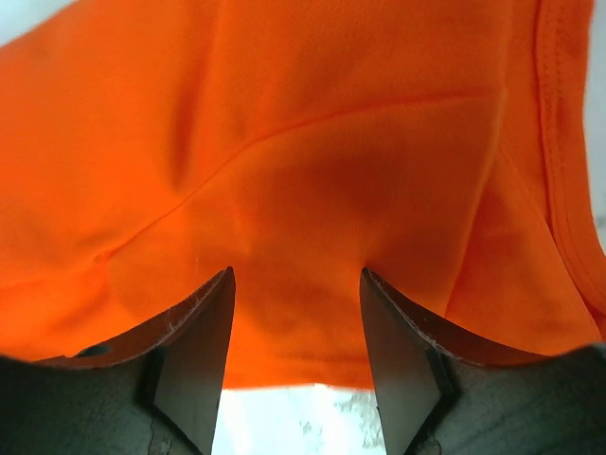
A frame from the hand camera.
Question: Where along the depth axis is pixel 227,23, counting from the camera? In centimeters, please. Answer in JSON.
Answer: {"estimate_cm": 12.8}

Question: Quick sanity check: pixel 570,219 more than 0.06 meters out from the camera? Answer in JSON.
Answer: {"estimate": true}

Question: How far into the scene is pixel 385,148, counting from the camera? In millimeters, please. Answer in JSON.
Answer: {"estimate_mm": 127}

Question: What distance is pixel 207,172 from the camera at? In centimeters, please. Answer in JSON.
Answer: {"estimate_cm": 15.0}

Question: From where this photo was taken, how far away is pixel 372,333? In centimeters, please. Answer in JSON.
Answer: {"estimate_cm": 12.4}

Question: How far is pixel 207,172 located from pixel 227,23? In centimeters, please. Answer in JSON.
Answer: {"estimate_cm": 5.5}

